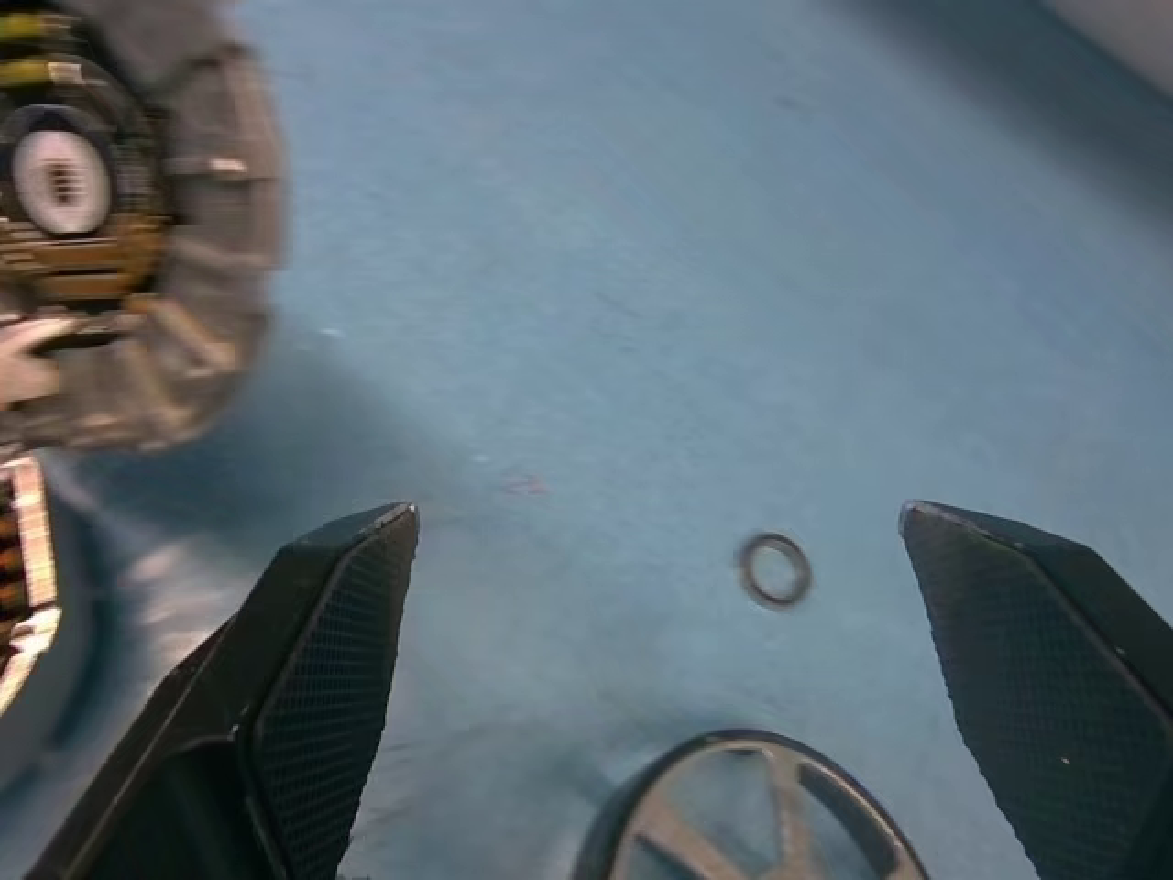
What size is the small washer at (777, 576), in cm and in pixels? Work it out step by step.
Physical size ~ 2.5 cm
Opposite edges: (748, 537), (797, 602)
Size in the image = sqrt((797 - 748)**2 + (602 - 537)**2) = 81 px
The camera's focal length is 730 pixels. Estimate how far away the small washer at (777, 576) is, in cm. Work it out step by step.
Depth = focal length * physical size / size in the image = 730 * 2.5 / 81 = 22.5 cm
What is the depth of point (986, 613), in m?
0.085
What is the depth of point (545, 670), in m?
0.194
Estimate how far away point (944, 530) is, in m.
0.095
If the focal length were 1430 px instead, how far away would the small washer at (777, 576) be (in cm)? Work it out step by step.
Depth = focal length * physical size / size in the image = 1430 * 2.5 / 81 = 44.1 cm
